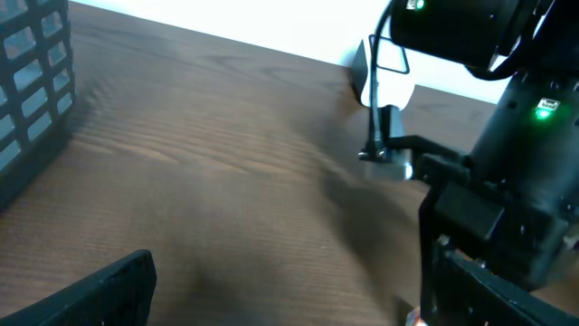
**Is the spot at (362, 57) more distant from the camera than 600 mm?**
No

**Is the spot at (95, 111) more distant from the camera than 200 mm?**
Yes

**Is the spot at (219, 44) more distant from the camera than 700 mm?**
No

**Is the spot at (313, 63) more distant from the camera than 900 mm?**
No

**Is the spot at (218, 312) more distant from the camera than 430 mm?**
No

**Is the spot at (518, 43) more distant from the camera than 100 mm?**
Yes

